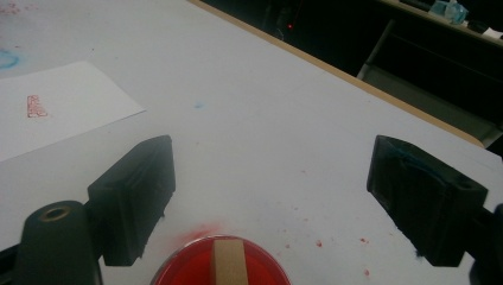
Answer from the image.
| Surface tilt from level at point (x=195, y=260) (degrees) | 10° |
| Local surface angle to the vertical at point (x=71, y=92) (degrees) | 89° |
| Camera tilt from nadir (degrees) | 51° |
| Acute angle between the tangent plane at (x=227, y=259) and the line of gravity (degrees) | 88° |
